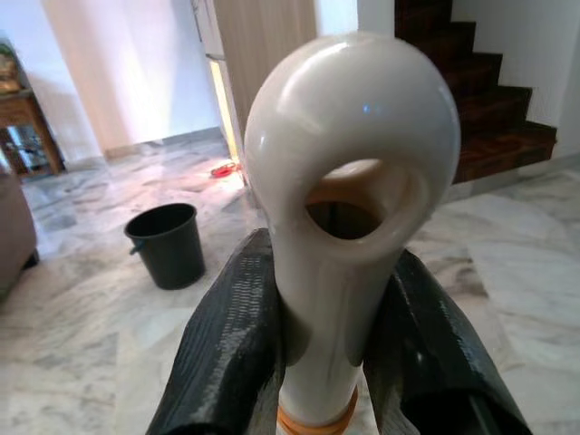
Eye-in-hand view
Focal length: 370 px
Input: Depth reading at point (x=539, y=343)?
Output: Roughly 942 mm.
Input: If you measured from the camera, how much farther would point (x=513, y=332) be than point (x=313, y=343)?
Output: Roughly 909 mm.
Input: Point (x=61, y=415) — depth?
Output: Roughly 982 mm.
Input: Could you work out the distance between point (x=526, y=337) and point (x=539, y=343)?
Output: Roughly 29 mm.
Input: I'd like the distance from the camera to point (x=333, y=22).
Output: Roughly 1419 mm.
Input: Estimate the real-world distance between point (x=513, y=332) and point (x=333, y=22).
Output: Roughly 1227 mm.
